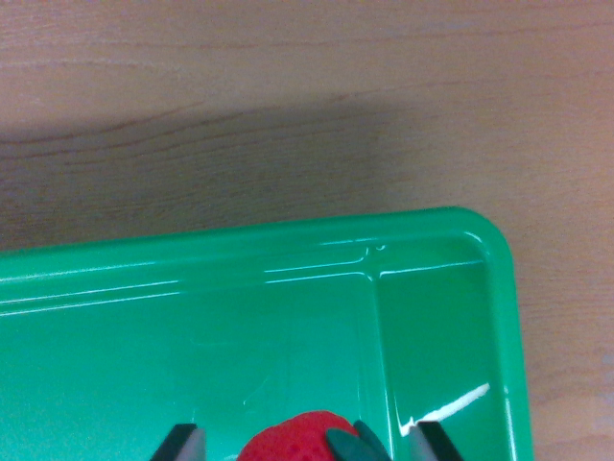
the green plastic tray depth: 13.6 inches
